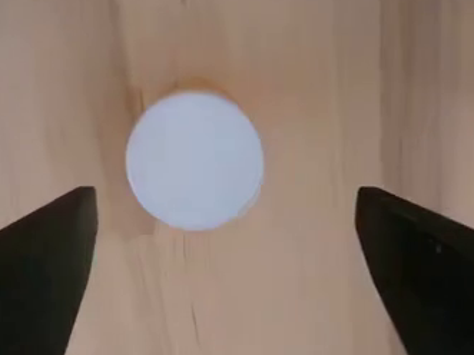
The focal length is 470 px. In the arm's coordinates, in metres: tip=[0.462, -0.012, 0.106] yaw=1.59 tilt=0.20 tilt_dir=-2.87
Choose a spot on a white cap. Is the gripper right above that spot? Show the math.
White cap: at (194, 155)
Spot straight below the gripper: (227, 161)
Error right in the picture ~ -0.011 m
Error up in the picture ~ 0.002 m
Picture right, in the arm's axes = (cos(yaw), sin(yaw)) = (cos(1.59), sin(1.59)) = (-0.019, 1.000)
Picture up, in the arm's axes = (-sin(yaw), cos(yaw)) = (-1.000, -0.019)
Move = error right * picture right + error up * picture up = -0.011 * (-0.019, 1.000) + 0.002 * (-1.000, -0.019) = (-0.002, -0.011) m
Target = tip + move = (0.462, -0.012) + (-0.002, -0.011) = (0.460, -0.023) m
Length of the move = sqrt((-0.002)**2 + (-0.011)**2) = 0.011 m
Lined up (within 0.02 m)? 0.011 < 0.02, so yes
